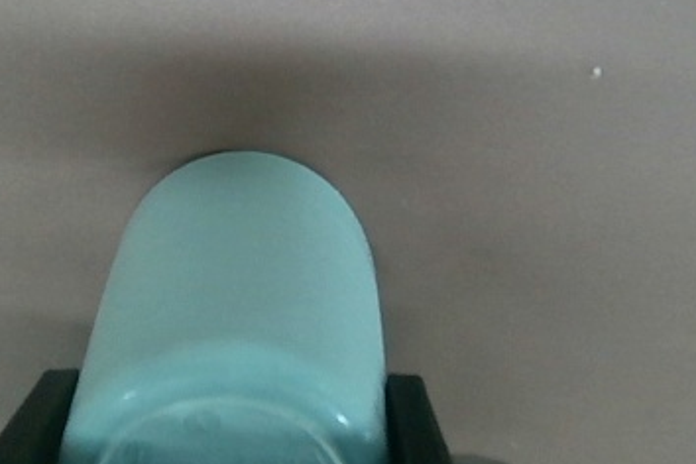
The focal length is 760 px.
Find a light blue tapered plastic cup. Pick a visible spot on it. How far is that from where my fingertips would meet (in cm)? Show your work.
Where the fingertips would meet: at (237, 411), depth ≈ 16.4 cm
Light blue tapered plastic cup: at (225, 455), depth ≈ 12.0 cm
Ahead = object depth - fingertip depth = 12.0 - 16.4 = -4.4 cm
Right of the fingertips ≈ 0.1 cm
Down from the fingertips ≈ -0.9 cm
Straight-line distance = √(ahead² + right² + down²) = √((-4.4)² + 0.1² + (-0.9)²) = 4.5 cm
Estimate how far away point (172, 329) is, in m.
0.129
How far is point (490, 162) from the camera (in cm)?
19.5
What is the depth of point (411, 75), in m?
0.190
